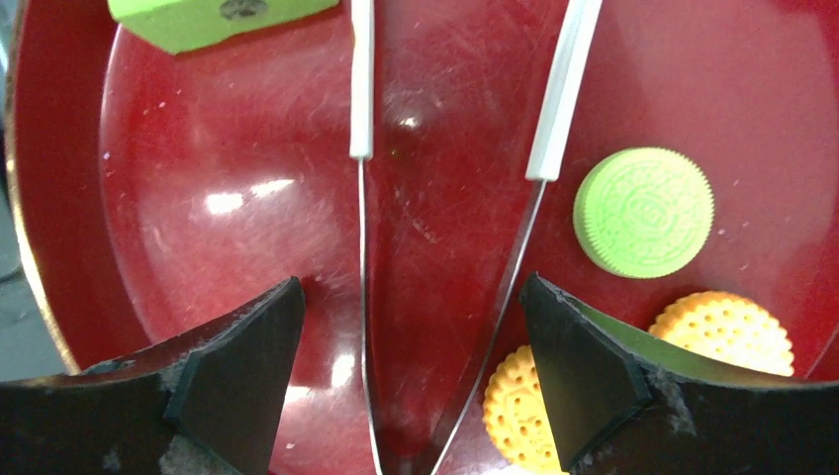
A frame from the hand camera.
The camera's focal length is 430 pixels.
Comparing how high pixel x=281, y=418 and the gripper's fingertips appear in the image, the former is lower.
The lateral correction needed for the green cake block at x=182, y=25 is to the left.
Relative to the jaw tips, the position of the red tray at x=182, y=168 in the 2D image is higher.
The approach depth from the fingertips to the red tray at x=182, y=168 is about 35 mm.
